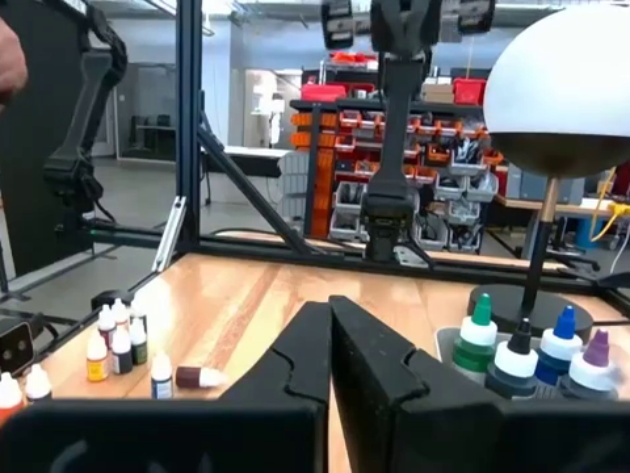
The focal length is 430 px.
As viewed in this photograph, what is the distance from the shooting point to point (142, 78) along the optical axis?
4.84m

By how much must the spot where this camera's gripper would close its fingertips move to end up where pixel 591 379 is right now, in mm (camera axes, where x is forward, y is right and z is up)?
(202, 192, -82)

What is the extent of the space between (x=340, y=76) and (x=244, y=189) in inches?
127.48

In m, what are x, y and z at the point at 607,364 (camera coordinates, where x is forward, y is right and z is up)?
(0.312, 0.205, -0.090)

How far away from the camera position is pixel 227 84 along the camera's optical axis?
4925 mm

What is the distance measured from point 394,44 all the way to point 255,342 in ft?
1.21

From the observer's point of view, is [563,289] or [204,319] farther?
[563,289]

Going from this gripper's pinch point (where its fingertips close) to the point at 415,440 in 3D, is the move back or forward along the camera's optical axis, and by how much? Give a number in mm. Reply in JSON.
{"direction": "back", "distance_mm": 56}

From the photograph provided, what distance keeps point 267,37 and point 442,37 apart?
4.84 m

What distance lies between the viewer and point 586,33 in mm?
486

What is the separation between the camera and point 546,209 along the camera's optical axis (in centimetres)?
56.9

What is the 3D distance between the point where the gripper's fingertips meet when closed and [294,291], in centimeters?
55.4

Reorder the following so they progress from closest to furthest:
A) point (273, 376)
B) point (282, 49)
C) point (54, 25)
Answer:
point (273, 376) → point (54, 25) → point (282, 49)

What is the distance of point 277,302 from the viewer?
60.9cm

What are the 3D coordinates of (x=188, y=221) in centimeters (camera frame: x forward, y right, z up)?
(77.2, -23.5, 2.8)

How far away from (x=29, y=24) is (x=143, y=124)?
8.669ft

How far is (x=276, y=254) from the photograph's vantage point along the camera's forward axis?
0.78 meters

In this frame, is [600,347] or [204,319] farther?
[204,319]

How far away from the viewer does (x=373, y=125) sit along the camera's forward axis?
228.6 cm

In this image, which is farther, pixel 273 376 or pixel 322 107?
pixel 322 107

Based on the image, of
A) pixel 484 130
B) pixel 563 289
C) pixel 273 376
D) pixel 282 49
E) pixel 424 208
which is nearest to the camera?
pixel 273 376

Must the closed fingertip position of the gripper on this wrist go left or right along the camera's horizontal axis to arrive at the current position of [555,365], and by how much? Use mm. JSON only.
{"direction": "right", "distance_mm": 183}

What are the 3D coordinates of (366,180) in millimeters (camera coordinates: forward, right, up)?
(2398, 284, 310)

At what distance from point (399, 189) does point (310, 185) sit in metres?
1.97

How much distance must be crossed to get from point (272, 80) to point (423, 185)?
3.24 meters

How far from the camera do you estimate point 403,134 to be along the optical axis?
0.77m

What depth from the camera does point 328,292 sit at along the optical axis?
2.177ft
